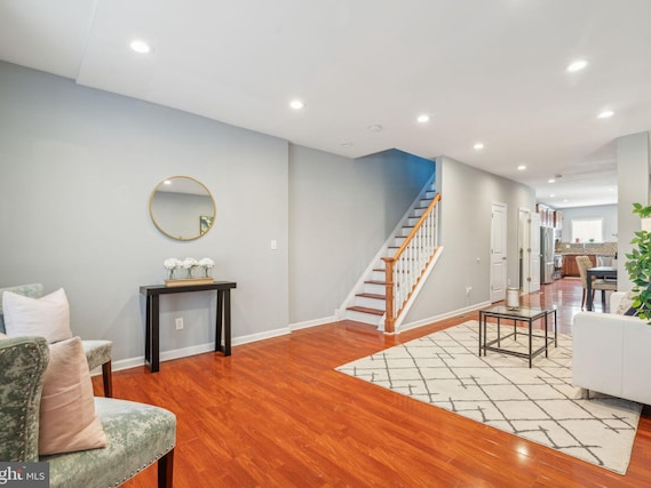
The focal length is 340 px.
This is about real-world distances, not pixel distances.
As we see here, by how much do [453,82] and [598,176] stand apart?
592cm

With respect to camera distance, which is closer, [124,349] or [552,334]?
[124,349]

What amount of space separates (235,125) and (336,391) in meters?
3.14

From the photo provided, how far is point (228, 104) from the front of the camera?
3.44 meters

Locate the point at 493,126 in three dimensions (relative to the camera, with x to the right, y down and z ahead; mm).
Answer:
(2019, -1411, 3967)

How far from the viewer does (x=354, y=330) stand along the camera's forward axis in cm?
466

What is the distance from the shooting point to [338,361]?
135 inches

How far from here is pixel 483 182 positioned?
20.7ft

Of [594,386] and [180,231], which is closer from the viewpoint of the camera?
[594,386]

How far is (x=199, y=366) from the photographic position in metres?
3.38

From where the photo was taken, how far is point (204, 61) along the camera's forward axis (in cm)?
266

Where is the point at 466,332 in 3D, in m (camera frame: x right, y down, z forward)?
(1.90, 1.19, 4.47)

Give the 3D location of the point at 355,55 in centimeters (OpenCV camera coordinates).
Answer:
(23, -142, 252)

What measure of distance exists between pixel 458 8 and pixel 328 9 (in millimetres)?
778

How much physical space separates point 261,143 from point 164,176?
1274mm

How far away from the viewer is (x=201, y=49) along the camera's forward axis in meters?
2.50

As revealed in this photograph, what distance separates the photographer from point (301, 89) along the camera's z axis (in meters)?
3.10

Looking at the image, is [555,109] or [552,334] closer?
[555,109]

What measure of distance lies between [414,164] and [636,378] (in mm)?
5303

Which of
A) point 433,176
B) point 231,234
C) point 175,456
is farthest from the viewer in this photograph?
point 433,176

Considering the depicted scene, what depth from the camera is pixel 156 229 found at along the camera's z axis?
11.5 ft

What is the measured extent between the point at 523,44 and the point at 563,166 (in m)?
4.62

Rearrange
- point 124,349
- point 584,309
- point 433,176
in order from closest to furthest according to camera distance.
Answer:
point 124,349 < point 584,309 < point 433,176
